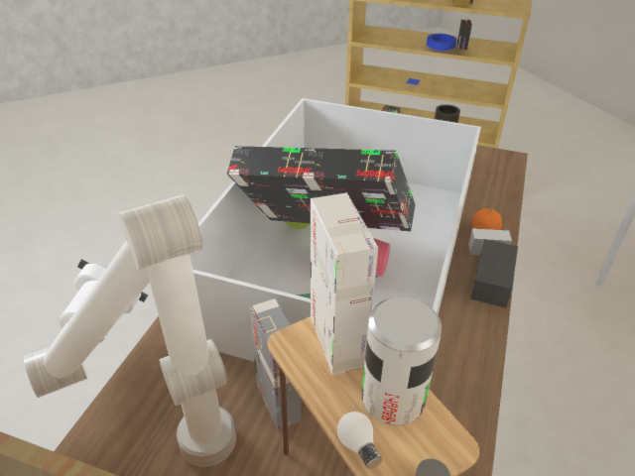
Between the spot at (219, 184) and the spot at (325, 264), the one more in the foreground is the spot at (325, 264).
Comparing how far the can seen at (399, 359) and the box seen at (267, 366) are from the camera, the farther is the box.
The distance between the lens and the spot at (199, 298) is 85.1 cm.
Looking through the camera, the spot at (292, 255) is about 110.3 cm away.
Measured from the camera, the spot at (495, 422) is 82.2 cm away.
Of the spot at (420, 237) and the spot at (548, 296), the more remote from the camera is the spot at (548, 296).
